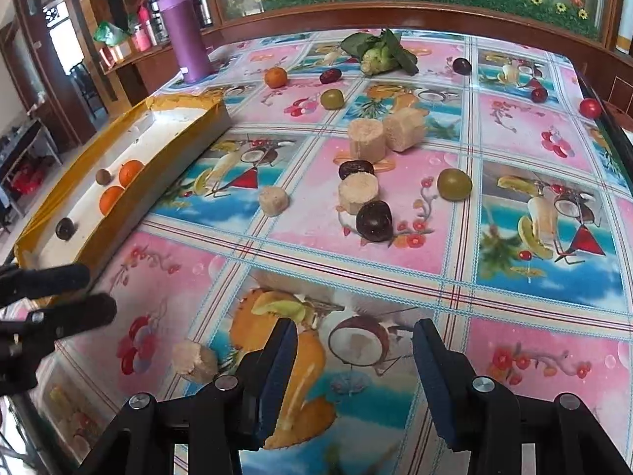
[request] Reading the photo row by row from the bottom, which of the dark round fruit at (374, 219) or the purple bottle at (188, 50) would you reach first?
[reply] the dark round fruit
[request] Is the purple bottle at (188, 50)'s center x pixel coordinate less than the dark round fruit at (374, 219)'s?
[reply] yes
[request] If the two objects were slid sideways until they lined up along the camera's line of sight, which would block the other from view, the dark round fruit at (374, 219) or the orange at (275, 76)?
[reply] the dark round fruit
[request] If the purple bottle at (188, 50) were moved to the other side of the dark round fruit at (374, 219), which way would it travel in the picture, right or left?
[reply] right
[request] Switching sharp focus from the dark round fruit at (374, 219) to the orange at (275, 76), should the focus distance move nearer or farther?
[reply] farther
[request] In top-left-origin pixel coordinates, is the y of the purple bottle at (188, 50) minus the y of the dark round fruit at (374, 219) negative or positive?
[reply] negative
